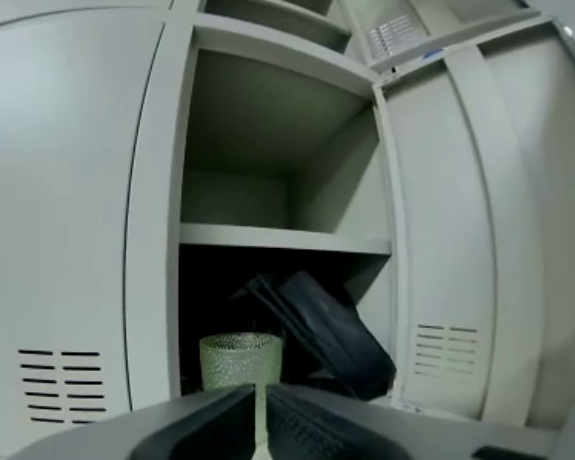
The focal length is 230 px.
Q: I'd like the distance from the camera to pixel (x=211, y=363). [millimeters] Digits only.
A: 160
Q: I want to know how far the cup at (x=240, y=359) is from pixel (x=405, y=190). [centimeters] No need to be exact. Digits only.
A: 26
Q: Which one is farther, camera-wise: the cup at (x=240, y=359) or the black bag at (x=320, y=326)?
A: black bag
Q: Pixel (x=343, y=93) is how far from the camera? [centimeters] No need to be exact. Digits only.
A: 33
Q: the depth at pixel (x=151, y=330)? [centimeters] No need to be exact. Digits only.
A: 13
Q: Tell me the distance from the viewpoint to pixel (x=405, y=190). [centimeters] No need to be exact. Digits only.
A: 28
